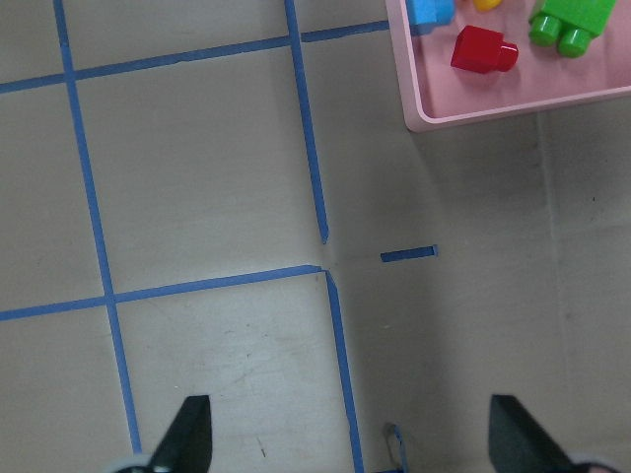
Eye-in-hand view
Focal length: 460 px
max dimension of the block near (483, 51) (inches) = 2.4
